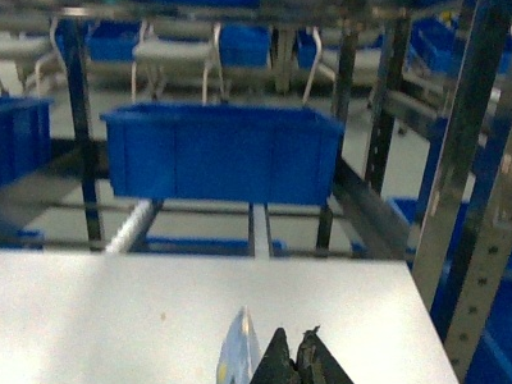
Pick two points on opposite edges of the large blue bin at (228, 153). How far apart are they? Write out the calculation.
True size ≈ 44.6 cm
Edges: (109, 149), (334, 157)
Size in the image = sqrt((334 - 109)^2 + (157 - 149)^2) = 225 px
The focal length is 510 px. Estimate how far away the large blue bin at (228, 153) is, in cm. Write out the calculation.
Distance from the camera = focal length * true size / size in the image = 510 * 44.6 / 225 = 101.1 cm
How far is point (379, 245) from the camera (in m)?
0.869
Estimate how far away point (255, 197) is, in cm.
104.4
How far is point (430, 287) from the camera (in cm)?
63.8
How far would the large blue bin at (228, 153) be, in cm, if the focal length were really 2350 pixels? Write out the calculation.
Distance from the camera = focal length * true size / size in the image = 2350 * 44.6 / 225 = 465.8 cm
